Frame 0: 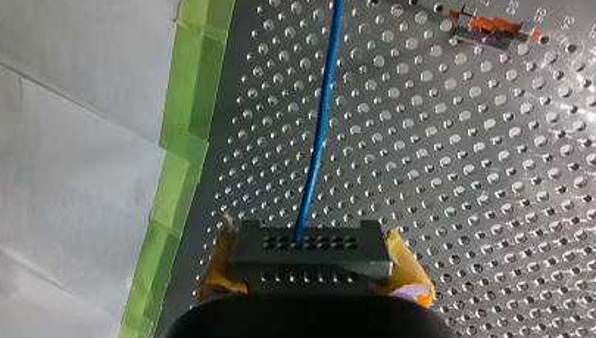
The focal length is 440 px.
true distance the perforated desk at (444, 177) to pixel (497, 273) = 10.0 cm
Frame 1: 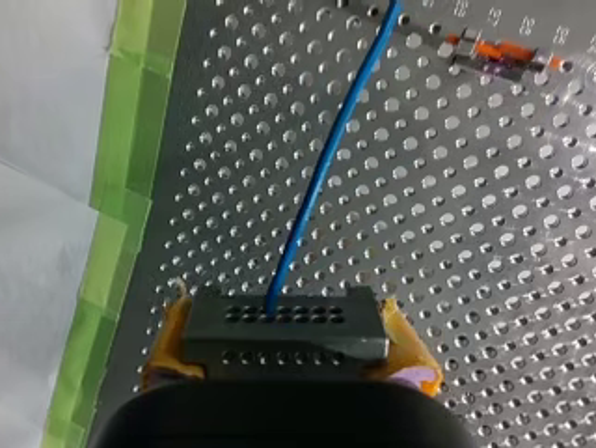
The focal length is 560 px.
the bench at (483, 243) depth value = 38.2 cm
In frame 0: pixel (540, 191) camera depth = 35.6 cm
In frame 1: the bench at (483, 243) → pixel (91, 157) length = 29.7 cm
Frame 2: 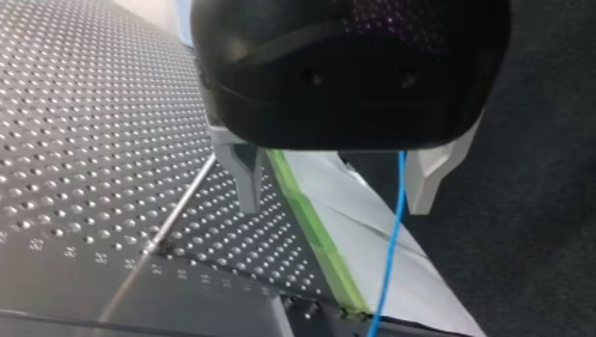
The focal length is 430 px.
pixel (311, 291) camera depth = 41.8 cm
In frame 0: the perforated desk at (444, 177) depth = 37.5 cm
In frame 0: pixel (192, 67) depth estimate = 41.7 cm
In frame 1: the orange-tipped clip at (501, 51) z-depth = 35.0 cm
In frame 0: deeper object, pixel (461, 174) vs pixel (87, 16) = pixel (87, 16)
